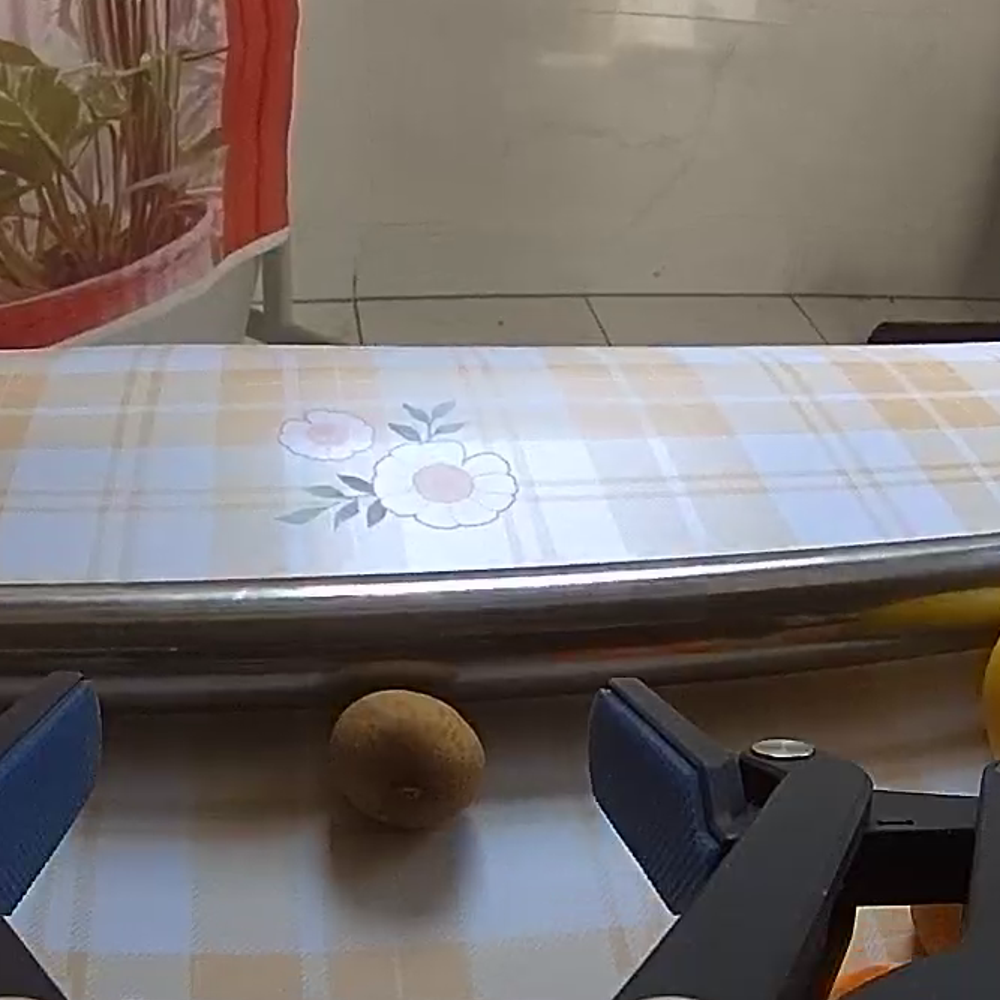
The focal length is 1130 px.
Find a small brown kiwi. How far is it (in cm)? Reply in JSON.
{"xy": [405, 760], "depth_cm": 19.9}
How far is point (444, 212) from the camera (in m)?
1.345
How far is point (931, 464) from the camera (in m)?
0.312
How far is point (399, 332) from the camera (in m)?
1.356
